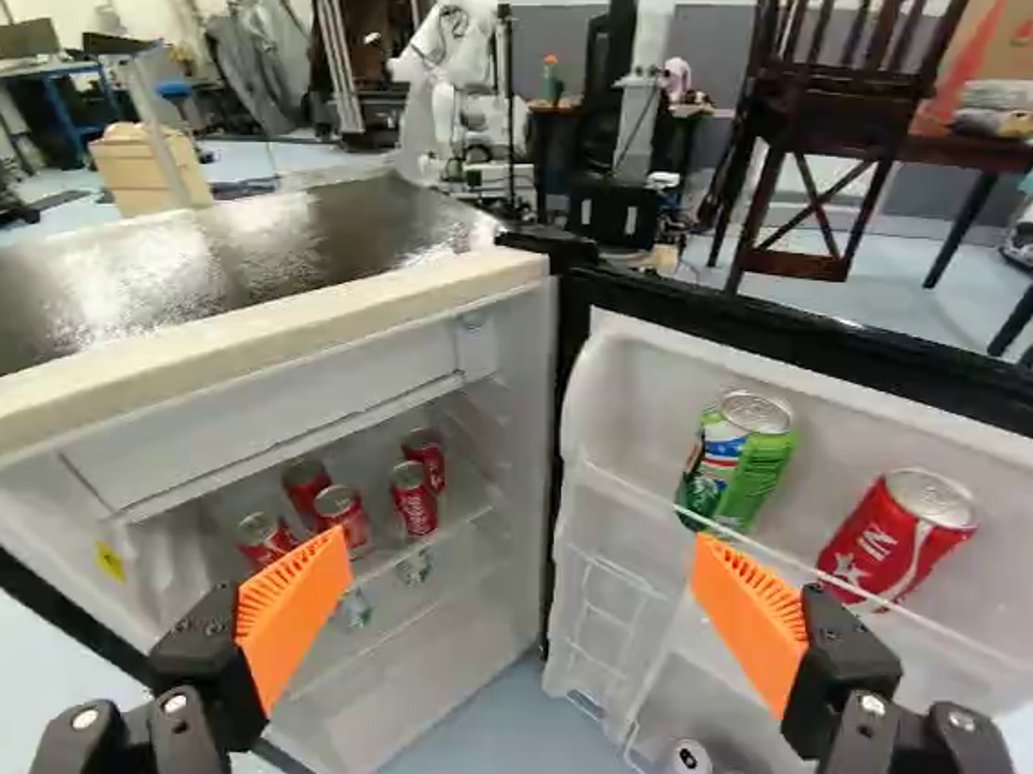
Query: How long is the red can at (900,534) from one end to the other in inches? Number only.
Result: 3.5
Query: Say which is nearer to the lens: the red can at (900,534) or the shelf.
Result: red can
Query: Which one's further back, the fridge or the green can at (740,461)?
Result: fridge
